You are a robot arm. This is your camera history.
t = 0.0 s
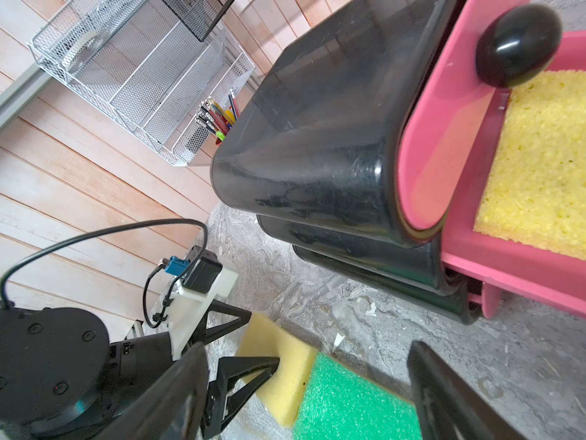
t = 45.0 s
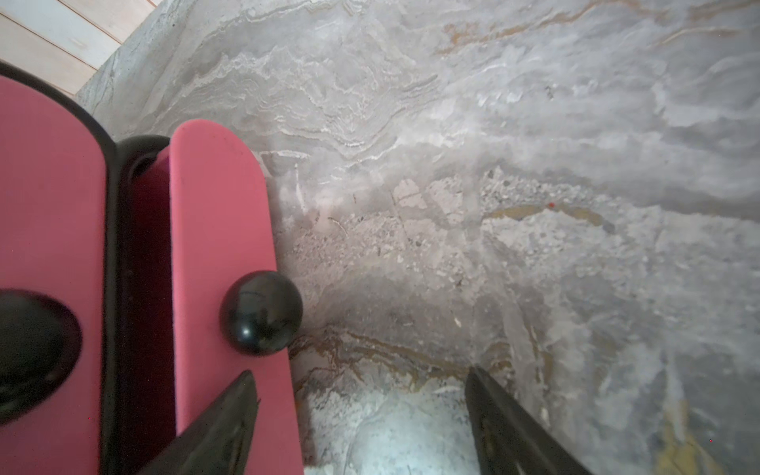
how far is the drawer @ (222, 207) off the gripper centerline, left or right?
Left 2.5 in
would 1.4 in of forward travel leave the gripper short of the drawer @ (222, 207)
Yes
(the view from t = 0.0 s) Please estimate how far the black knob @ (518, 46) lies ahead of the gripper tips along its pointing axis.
Approximately 2.6 in
